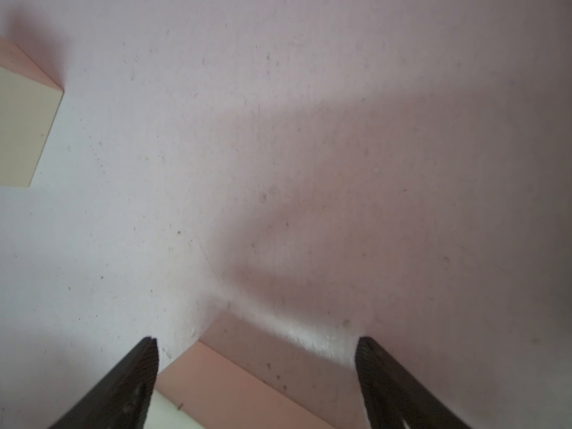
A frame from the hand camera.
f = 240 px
Measured from the camera, pixel (474, 63) is 9.8 centimetres away.
Measured from the camera, pixel (12, 204) is 16.6 centimetres away.
Measured from the camera, pixel (193, 243) is 12.6 centimetres away.
Measured from the camera, pixel (139, 406) is 7.6 centimetres away.
Measured from the camera, pixel (132, 180) is 13.4 centimetres away.
